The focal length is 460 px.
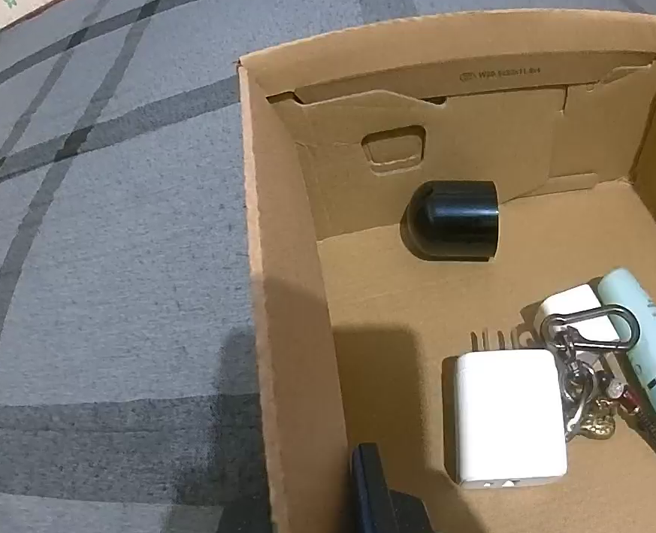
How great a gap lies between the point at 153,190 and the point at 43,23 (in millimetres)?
660

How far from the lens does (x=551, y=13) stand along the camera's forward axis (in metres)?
0.161

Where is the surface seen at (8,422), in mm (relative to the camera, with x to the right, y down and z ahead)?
(-189, 84, 215)

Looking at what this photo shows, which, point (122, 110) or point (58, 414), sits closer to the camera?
point (58, 414)

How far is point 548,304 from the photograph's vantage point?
17.9 centimetres

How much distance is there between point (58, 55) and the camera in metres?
0.532

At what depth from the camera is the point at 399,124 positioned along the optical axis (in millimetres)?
202

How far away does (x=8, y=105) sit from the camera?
0.485 meters

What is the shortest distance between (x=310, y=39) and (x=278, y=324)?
0.394 feet

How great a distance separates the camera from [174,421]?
0.664ft

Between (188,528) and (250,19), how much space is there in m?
0.473

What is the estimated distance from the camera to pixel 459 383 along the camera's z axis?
0.544 ft

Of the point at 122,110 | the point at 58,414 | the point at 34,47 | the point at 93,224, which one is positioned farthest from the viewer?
the point at 34,47

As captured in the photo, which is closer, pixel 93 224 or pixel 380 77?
pixel 380 77

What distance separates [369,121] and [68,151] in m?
0.312

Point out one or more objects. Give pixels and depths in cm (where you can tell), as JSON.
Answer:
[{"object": "white charger", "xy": [509, 419], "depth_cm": 15.3}, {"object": "black cap", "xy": [452, 219], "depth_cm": 20.6}, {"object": "keyring", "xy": [587, 362]}]

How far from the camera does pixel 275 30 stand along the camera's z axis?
42.0 cm

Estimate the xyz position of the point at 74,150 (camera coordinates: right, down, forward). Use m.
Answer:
(-0.227, -0.114, 0.370)
